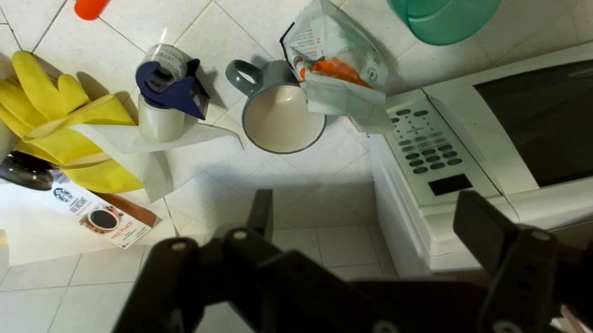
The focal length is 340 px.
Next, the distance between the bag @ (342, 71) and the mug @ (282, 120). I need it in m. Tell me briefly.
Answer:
About 0.129 m.
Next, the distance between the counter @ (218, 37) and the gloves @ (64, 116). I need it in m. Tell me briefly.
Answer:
About 0.215 m.
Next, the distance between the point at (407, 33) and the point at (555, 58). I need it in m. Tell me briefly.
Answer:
About 0.201 m.
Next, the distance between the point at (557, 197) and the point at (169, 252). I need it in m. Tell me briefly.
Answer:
About 0.339 m.
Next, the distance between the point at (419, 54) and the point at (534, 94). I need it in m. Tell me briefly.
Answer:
About 0.147 m.
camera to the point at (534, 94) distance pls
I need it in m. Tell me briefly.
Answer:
Looks like 0.412 m.
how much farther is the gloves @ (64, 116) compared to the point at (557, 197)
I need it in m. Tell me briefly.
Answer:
The gloves @ (64, 116) is 0.116 m farther back.
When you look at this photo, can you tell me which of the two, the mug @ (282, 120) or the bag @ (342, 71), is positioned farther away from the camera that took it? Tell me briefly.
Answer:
I think the mug.
